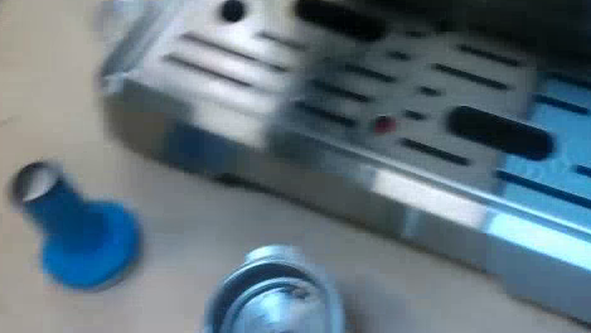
the blue tamper at [77, 232] size along longest axis (cm) ... 7.2
